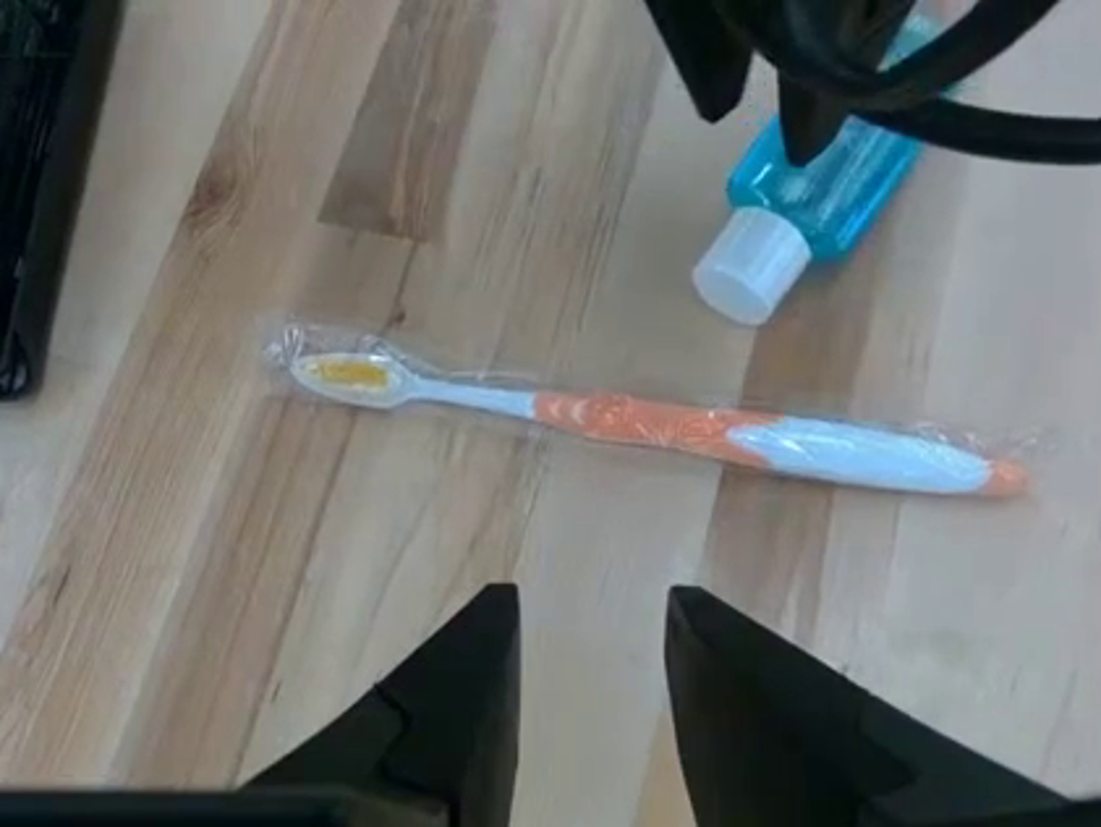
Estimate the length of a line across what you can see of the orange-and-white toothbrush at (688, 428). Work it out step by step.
Actual size ≈ 19.3 cm
Opposite edges: (291, 366), (1027, 482)
Size in the image = √((1027 − 291)² + (482 − 366)²) = 745 px
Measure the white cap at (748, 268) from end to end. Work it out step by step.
Actual size ≈ 2.7 cm
Opposite edges: (719, 312), (783, 220)
Size in the image = √((783 − 719)² + (312 − 220)²) = 112 px
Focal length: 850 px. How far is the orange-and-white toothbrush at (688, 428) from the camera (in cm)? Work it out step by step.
Distance = focal length × actual size / size in the image = 850 × 19.3 / 745 = 22.0 cm
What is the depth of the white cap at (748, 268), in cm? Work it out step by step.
Distance = focal length × actual size / size in the image = 850 × 2.7 / 112 = 20.5 cm
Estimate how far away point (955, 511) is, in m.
0.20
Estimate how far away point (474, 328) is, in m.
0.23
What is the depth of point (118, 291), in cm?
25.5
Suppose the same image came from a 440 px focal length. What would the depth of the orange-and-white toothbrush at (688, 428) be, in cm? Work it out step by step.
Distance = focal length × actual size / size in the image = 440 × 19.3 / 745 = 11.4 cm
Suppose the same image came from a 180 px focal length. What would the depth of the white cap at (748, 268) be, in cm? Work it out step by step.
Distance = focal length × actual size / size in the image = 180 × 2.7 / 112 = 4.3 cm
